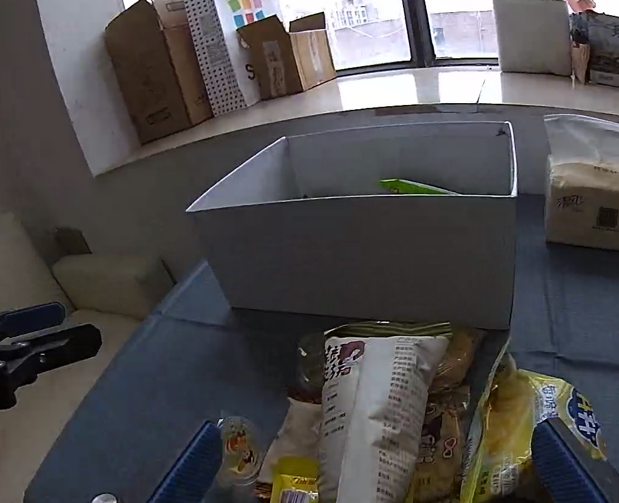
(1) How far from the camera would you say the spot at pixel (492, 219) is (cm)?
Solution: Approx. 22.4cm
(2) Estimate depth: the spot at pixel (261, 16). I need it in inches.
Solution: Approx. 35.7in
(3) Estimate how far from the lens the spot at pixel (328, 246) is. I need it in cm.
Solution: Approx. 29.6cm
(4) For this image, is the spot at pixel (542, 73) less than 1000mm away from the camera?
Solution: Yes
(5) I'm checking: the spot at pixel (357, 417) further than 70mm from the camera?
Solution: Yes
